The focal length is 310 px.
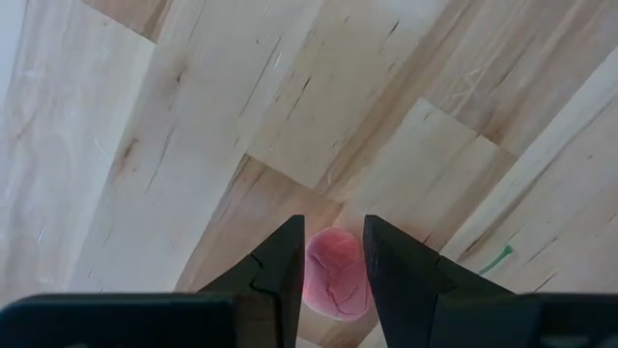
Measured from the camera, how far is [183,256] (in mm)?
140

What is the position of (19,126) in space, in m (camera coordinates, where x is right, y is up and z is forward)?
(-0.116, 0.020, 0.123)

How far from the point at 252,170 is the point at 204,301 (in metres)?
0.09

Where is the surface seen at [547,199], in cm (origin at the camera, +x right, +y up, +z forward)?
(9.1, -0.9, 12.0)

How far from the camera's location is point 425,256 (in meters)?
0.07

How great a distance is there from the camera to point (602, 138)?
4.35 inches

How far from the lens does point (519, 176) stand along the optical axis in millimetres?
117

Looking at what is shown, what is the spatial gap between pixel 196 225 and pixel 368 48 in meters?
0.10

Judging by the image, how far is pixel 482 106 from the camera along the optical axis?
0.360ft

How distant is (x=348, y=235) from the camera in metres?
0.13

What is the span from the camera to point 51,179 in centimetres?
13.1

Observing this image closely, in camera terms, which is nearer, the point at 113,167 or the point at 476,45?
the point at 476,45

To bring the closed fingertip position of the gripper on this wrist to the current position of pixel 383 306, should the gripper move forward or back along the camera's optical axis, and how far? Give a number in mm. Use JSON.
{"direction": "back", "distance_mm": 24}

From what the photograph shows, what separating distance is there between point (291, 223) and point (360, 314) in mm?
66

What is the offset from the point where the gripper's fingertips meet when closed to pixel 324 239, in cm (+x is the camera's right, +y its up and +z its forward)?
(-0.5, -0.6, 1.5)

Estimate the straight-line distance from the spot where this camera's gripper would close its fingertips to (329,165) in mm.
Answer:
26

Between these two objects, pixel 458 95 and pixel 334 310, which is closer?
pixel 458 95

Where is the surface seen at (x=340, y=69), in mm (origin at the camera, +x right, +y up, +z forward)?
(10, 38, 109)

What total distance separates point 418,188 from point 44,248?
168 millimetres

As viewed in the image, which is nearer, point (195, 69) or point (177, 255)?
point (195, 69)

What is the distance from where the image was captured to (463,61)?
105 millimetres

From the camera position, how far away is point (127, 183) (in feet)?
0.42

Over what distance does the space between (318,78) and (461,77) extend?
4.9 cm

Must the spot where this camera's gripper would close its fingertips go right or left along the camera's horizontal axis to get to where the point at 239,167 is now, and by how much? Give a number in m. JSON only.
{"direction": "left", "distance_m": 0.038}

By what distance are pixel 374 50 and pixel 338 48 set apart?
0.01 metres
